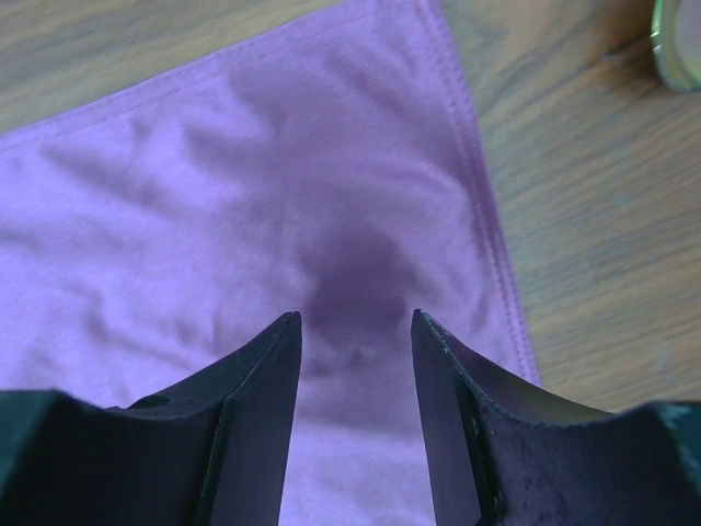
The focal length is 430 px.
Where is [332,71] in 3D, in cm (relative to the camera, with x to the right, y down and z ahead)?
(-0.9, -6.5, 14.0)

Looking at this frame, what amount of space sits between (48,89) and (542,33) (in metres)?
0.162

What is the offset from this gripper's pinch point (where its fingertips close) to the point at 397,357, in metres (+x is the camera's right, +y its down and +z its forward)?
(0.016, 0.017, 0.022)

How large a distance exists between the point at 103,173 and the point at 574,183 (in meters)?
0.166

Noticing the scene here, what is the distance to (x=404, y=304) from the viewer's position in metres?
0.165

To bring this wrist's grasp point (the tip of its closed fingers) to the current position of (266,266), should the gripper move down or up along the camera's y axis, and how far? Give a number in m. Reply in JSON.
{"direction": "up", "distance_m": 0.019}

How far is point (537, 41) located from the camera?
142 millimetres

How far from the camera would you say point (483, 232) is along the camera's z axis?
6.26 inches

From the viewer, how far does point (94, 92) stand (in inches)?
5.43

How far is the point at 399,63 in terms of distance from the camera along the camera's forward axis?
141 millimetres

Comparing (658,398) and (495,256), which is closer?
(495,256)

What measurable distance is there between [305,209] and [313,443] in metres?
0.098

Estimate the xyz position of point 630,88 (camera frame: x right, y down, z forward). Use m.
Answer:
(0.094, -0.063, 0.148)

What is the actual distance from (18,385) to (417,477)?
16.7 centimetres

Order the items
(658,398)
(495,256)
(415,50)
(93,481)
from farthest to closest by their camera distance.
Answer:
(658,398), (495,256), (415,50), (93,481)

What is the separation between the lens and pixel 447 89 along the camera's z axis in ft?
0.473

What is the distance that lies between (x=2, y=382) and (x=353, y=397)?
5.35 inches

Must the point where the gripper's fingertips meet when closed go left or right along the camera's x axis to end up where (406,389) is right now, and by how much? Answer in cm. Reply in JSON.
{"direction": "right", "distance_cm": 2.1}

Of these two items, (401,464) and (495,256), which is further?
(401,464)

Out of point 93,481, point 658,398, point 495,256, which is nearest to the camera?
point 93,481

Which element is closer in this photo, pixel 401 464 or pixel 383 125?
pixel 383 125

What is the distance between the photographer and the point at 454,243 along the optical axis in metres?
0.159

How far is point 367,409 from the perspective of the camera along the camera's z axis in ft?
0.581

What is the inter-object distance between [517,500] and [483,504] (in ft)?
0.038

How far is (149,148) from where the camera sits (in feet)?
0.470

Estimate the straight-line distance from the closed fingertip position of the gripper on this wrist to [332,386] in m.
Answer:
0.038

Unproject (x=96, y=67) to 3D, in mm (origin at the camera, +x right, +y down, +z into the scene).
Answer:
(-84, -65, 136)
